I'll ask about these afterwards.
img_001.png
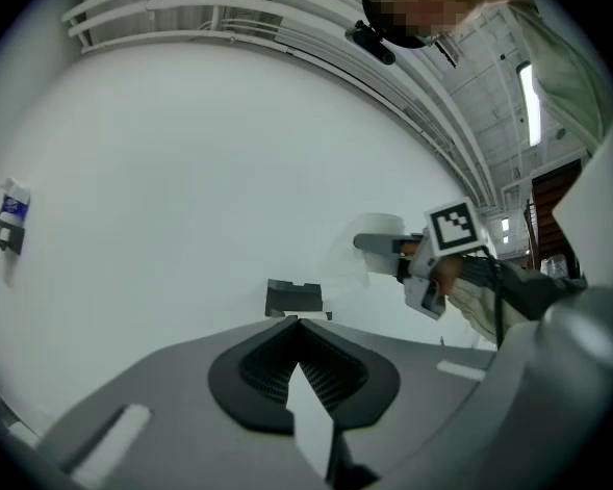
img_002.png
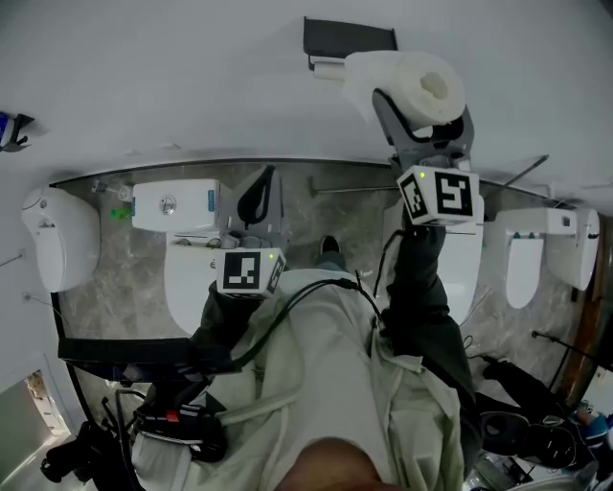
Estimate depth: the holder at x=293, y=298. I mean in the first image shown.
418 mm
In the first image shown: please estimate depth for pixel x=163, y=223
316 mm
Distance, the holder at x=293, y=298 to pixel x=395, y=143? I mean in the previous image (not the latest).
1254 mm
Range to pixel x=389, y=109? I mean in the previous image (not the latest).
1183 mm
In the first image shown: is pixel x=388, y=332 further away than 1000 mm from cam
No
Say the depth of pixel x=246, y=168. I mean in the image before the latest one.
448 mm
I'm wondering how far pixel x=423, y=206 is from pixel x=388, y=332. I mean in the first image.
822 mm
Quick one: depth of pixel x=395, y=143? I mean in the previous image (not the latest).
959 mm
